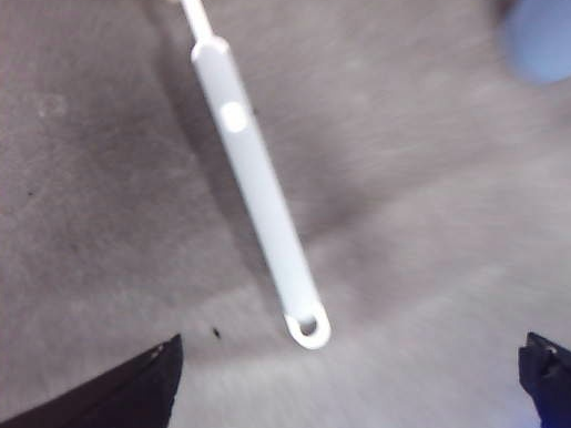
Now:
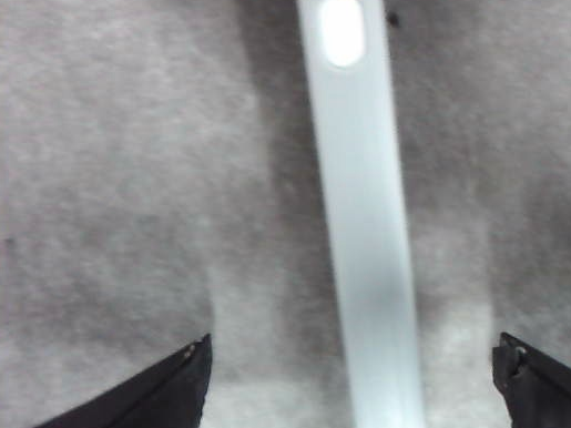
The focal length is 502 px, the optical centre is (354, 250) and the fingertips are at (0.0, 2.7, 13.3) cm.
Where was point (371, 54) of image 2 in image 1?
[249, 126]
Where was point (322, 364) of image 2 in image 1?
[257, 276]
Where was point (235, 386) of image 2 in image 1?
[213, 299]
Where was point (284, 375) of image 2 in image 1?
[237, 287]
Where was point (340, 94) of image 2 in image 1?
[238, 144]
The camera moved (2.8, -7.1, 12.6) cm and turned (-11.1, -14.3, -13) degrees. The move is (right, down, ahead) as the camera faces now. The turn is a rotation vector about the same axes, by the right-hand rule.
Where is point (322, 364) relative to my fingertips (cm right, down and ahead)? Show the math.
Same point in image 1: (257, 276)
Lens distortion: small
Corrected for the turn = (257, 276) rotated by (11.1, 14.3, 13) degrees = (390, 171)
Parallax in y = 171 - 364 = -193 px
Pixels from centre = 171 - 250 = -79 px
Depth = (focal length × move down - pixels from centre × move ahead) / parallax = (502 × (-7.1) - (-79) × 12.6) / (-193) = (-3564.2 - (-995.4)) / (-193) = -2568.8 / (-193) = 13.3 cm
Right of the camera = (x - centre x) × depth / focal length = (322 - 354) × 13.3 / 502 = -0.8 cm
Down from the camera = (y - centre y) × depth / focal length = (364 - 250) × 13.3 / 502 = 3.0 cm
From the fingertips = (right, down, depth) - fingertips = (-0.8, 3.0, 13.3) - (0.0, 2.7, 13.3) = (-0.8, 0.3, 0.0) cm
If I closed now, would that point be between the fingertips? yes
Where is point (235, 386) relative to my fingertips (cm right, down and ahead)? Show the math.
Same point in image 1: (213, 299)
Lens distortion: small
Corrected for the turn = (213, 299) rotated by (11.1, 14.3, 13) degrees = (345, 184)
Parallax in y = 184 - 386 = -202 px
Pixels from centre = 184 - 250 = -66 px
Depth = (focal length × move down - pixels from centre × move ahead) / parallax = (502 × (-7.1) - (-66) × 12.6) / (-202) = (-3564.2 - (-831.6)) / (-202) = -2732.6 / (-202) = 13.5 cm
Right of the camera = (x - centre x) × depth / focal length = (235 - 354) × 13.5 / 502 = -3.2 cm
Down from the camera = (y - centre y) × depth / focal length = (386 - 250) × 13.5 / 502 = 3.7 cm
From the fingertips = (right, down, depth) - fingertips = (-3.2, 3.7, 13.5) - (0.0, 2.7, 13.3) = (-3.2, 1.0, 0.2) cm
If I closed now, would that point be between the fingertips? maybe
